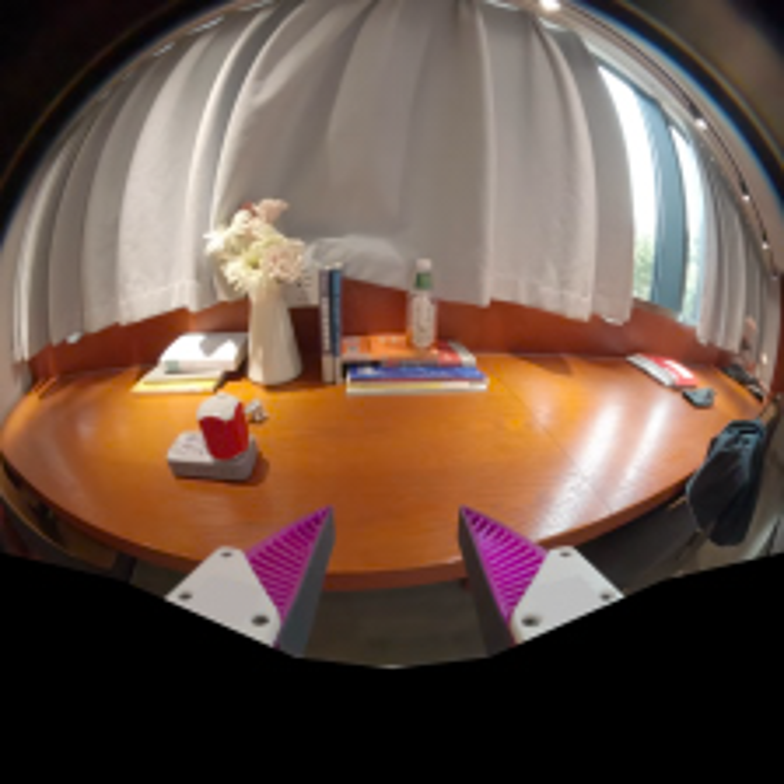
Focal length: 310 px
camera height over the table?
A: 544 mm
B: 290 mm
B: 290 mm
